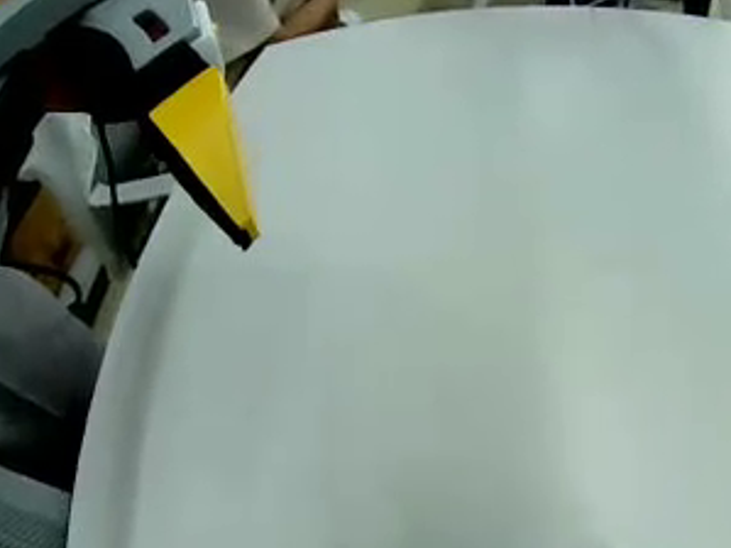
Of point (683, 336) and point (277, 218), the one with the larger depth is point (277, 218).
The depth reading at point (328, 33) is 509 mm.
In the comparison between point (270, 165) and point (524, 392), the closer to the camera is point (524, 392).
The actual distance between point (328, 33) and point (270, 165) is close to 223 mm.
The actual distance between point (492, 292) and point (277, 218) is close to 150 mm.
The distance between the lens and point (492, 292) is 245 mm.
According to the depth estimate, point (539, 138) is 312 mm from the camera.
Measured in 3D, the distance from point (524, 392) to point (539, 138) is 179 mm.
